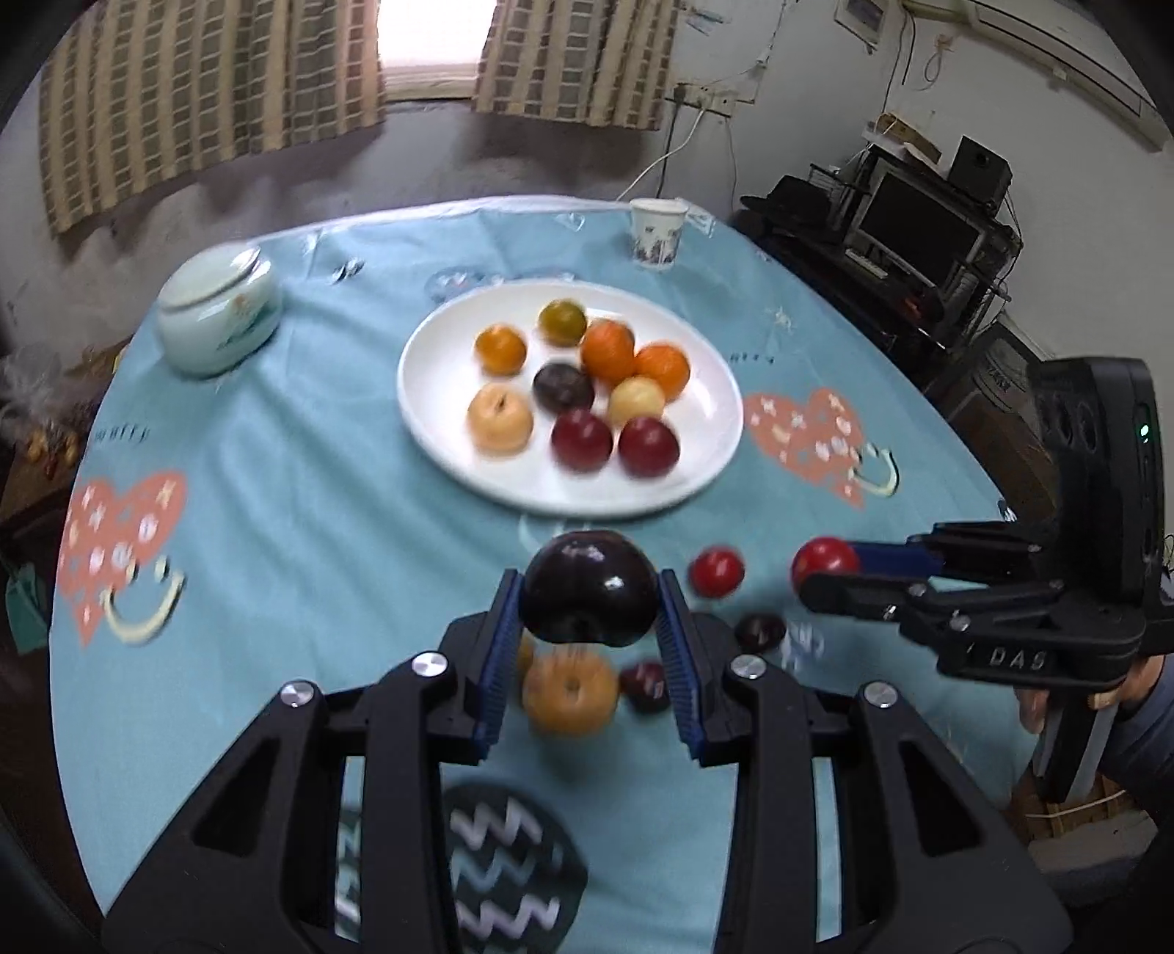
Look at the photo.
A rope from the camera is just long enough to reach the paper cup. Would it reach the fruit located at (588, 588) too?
Yes.

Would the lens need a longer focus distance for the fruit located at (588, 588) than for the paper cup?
No.

